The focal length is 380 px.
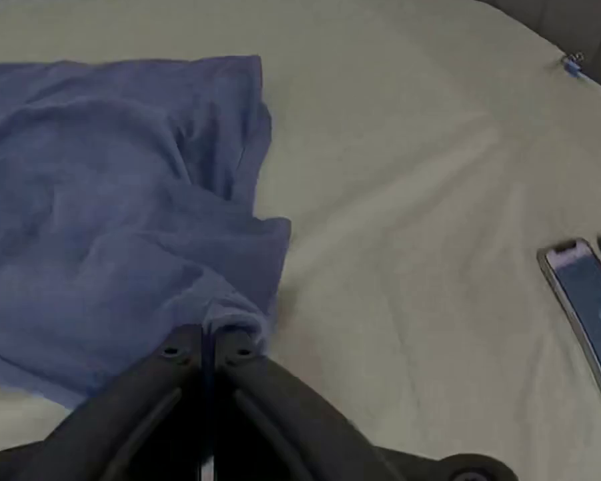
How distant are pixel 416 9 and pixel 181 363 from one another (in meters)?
0.743

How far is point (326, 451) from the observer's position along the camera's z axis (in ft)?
0.210

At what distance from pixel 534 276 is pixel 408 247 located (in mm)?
109

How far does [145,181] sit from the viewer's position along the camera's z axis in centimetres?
22.1

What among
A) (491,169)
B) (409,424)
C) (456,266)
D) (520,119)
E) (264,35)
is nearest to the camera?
(409,424)

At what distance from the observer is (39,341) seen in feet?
0.504

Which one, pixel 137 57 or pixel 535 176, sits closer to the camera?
pixel 535 176

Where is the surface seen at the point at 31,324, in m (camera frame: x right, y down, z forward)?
(-0.130, 0.049, 0.156)

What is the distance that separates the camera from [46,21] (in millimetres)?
488

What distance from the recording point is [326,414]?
2.96 inches

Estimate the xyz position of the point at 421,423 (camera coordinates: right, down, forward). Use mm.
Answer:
(72, 104, 199)

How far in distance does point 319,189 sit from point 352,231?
1.74 inches

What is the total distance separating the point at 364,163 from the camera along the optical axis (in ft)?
1.046

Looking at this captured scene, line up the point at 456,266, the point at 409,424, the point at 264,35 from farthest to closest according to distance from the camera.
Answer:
the point at 264,35
the point at 456,266
the point at 409,424

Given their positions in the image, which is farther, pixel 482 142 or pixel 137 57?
pixel 137 57

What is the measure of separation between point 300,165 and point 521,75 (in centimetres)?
38.6

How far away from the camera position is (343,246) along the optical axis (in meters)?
0.264

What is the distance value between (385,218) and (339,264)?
0.186ft

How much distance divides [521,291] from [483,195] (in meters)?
0.093

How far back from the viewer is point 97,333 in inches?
6.34

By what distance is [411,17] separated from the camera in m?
0.579

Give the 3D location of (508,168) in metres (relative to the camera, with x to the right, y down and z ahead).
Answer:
(0.205, -0.059, 0.337)

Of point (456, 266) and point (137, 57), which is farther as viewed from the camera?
point (137, 57)
